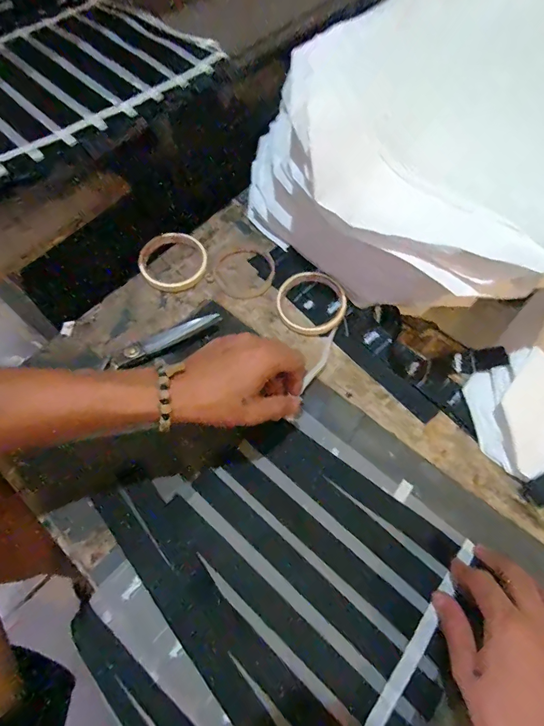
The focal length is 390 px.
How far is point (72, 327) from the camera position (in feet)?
1.602

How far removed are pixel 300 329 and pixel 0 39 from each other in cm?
52.0

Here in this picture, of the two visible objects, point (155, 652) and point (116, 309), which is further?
point (116, 309)

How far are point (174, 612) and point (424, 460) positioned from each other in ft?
0.939

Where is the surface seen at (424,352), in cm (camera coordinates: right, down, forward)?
(18.6, -1.3, 47.9)

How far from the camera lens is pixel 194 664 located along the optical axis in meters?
0.329

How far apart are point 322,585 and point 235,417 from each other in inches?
7.41

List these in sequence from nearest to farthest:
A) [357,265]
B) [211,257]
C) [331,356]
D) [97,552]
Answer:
[97,552]
[331,356]
[211,257]
[357,265]

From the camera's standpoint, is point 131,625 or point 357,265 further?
point 357,265

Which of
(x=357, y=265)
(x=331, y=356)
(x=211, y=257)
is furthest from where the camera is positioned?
(x=357, y=265)

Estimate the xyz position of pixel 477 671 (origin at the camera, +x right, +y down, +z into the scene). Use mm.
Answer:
(146, 219, 278)

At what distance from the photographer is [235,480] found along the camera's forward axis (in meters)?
0.405

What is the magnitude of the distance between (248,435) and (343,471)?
0.353 feet

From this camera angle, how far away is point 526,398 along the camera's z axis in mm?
416

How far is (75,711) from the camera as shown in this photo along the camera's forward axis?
57.3 centimetres

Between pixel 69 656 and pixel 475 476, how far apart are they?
68.3 centimetres

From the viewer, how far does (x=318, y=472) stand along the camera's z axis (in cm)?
41.5

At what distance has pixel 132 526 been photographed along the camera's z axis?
1.248 ft

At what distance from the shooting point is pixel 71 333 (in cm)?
48.4

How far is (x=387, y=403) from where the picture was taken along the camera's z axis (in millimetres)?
454

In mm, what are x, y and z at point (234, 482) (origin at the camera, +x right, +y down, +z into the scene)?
(-38, 123, 404)

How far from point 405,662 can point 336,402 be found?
0.802 ft

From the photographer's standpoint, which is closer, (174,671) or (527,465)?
(174,671)
